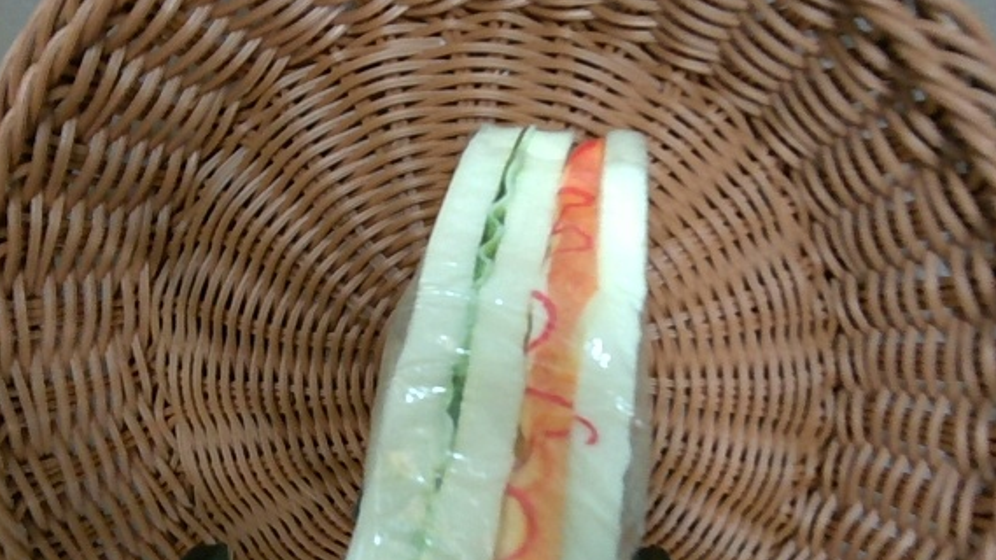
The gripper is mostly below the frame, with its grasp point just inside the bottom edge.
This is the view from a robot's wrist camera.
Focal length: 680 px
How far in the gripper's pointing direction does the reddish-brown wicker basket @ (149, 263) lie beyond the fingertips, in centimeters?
6.6 centimeters more.

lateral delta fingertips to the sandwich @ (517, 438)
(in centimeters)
From here, 1.8 centimeters right.

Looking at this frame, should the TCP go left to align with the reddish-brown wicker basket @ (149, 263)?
Yes.

